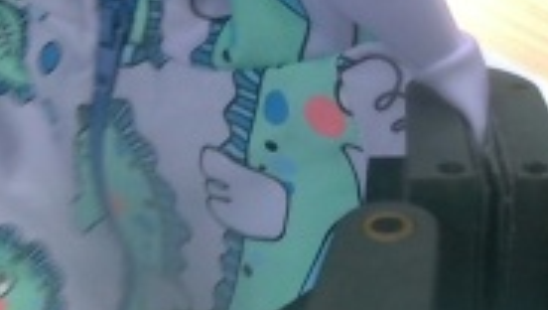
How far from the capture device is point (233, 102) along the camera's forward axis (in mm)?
127

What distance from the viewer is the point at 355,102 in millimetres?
104

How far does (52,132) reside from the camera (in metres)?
0.18

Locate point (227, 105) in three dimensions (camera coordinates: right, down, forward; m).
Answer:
(-0.008, -0.010, 0.129)

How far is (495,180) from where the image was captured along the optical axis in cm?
7.9

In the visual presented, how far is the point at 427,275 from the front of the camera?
61 millimetres

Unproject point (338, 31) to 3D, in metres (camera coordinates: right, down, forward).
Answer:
(0.010, -0.020, 0.102)

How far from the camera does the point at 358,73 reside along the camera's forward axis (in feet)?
0.33

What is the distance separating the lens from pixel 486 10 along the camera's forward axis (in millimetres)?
391

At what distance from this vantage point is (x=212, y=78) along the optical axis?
12.9 cm

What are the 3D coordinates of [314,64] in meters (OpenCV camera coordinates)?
(0.007, -0.015, 0.108)

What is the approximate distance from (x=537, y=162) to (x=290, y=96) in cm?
5.0

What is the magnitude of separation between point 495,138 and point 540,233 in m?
0.01

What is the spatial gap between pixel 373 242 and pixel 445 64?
37 mm

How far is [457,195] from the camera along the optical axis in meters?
0.07
